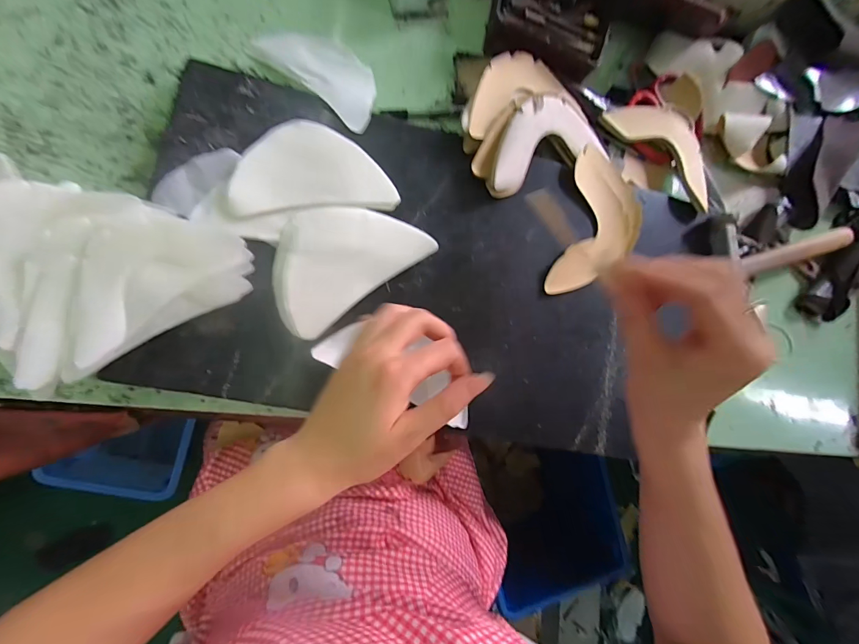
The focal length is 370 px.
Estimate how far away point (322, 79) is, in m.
0.384
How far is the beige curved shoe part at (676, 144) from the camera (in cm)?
43.8
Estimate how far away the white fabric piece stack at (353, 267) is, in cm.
34.7
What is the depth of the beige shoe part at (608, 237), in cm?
40.1
